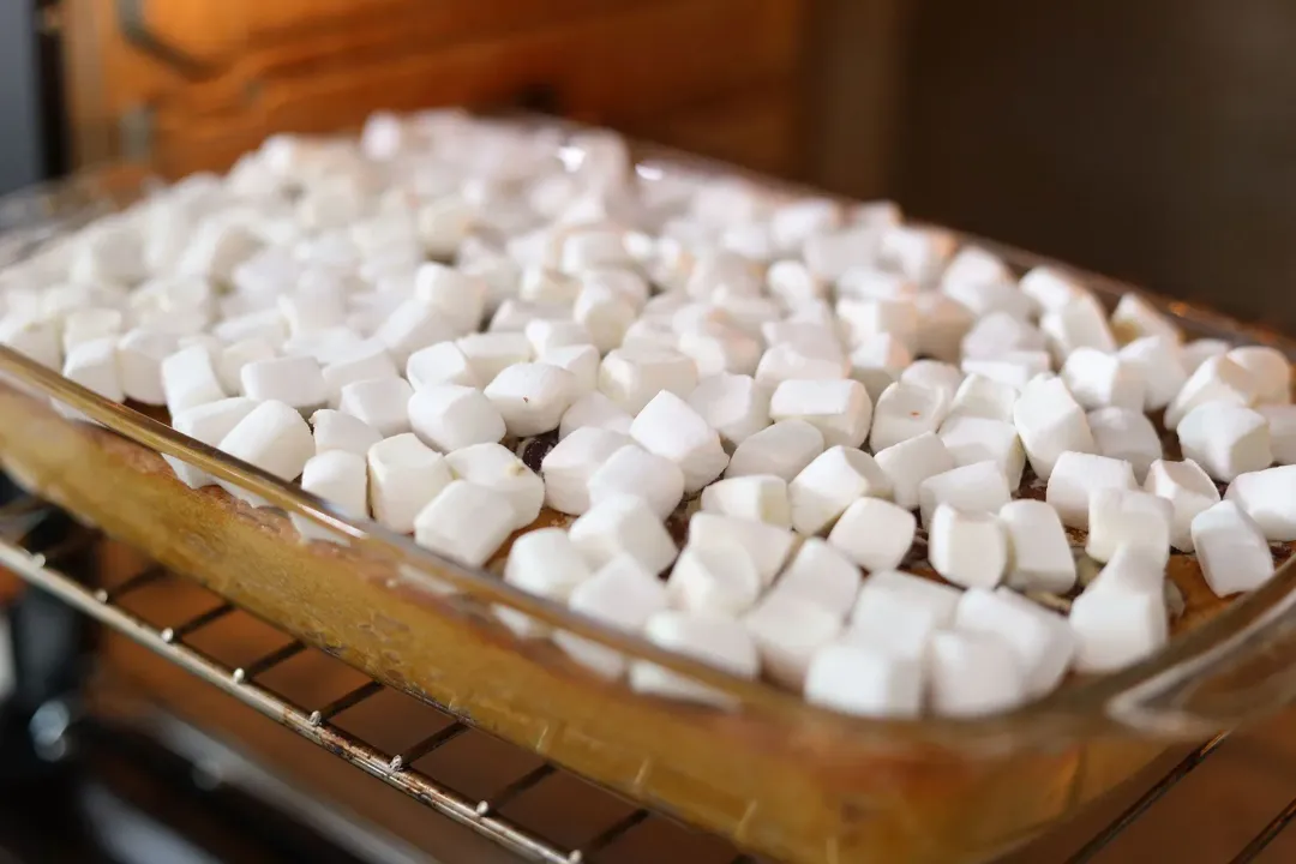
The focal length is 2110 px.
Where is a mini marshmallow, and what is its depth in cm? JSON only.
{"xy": [699, 647], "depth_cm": 23.2}
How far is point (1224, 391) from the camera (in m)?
0.29
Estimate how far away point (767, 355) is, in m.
0.30
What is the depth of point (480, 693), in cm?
25.5
